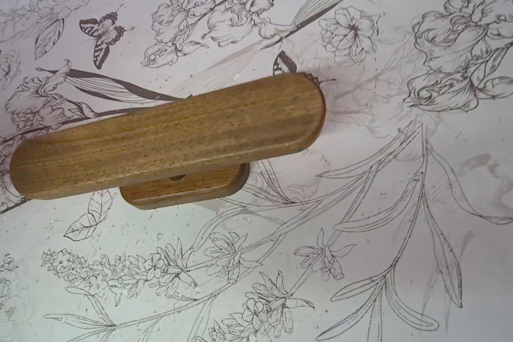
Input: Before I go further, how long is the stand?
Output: 24.3 centimetres
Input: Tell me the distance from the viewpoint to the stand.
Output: 22.8 centimetres
